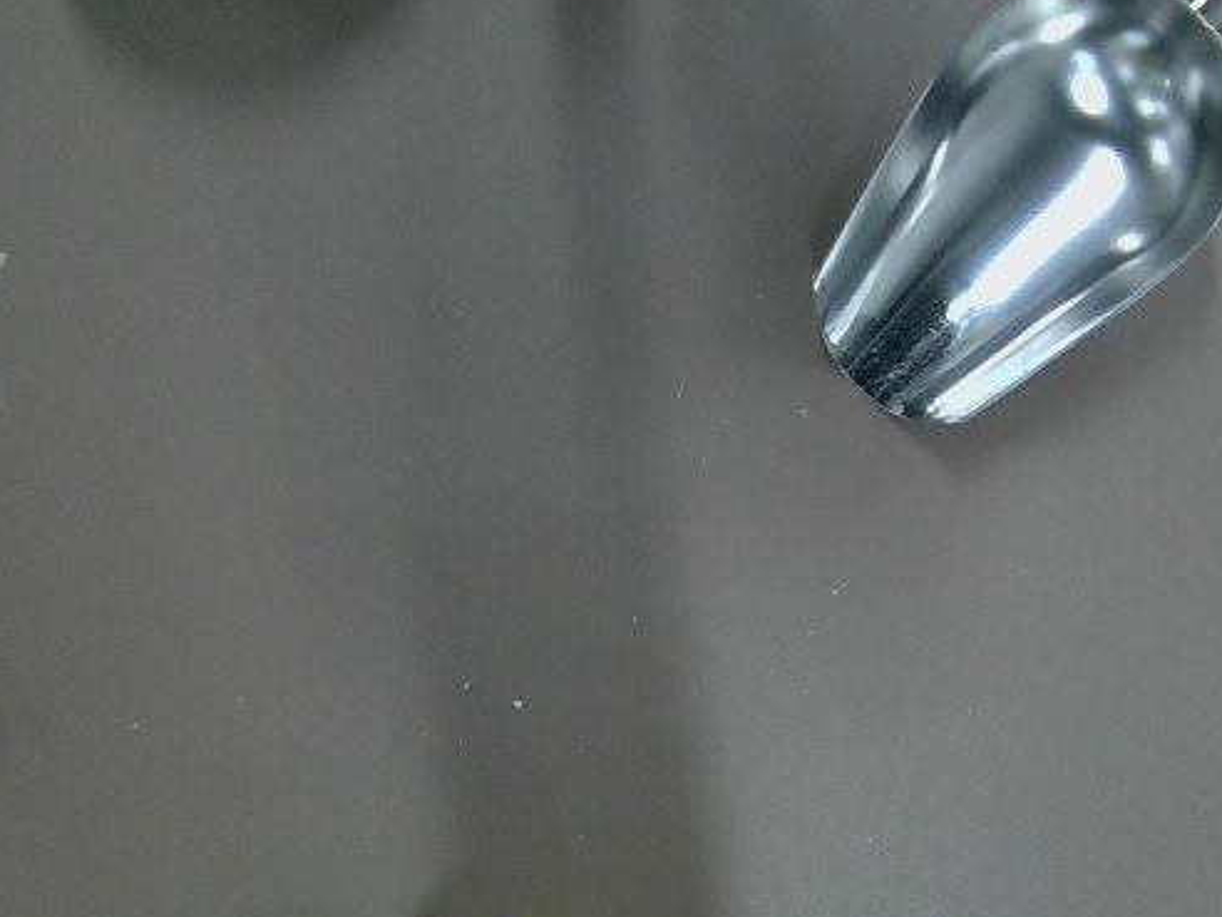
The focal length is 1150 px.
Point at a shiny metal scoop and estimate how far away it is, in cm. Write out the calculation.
Position in the image: (1064, 165)
Edges: (954, 58), (1169, 272)
Apparent size = sqrt((1169 - 954)^2 + (272 - 58)^2) = 303 px
True size ≈ 9.5 cm
Distance from the camera = focal length * true size / apparent size = 1150 * 9.5 / 303 = 36.1 cm
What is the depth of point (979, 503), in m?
0.392
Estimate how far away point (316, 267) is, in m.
0.405
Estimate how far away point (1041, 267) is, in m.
0.366
